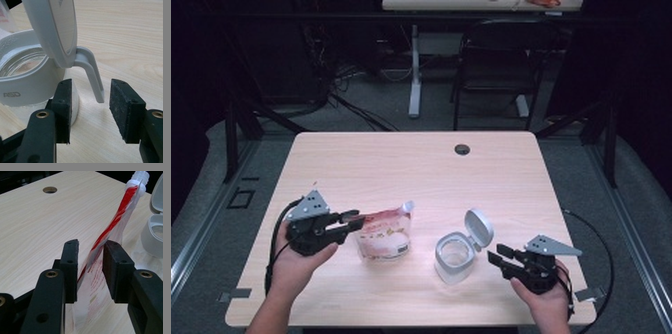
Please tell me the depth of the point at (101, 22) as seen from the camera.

The camera is 35.1 centimeters from the point at (101, 22).

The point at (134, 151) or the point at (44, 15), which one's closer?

The point at (44, 15) is the nearer one.

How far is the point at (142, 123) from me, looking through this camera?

About 7.4 centimeters from the camera.

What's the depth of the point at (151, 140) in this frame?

I'd estimate 6.2 centimeters.

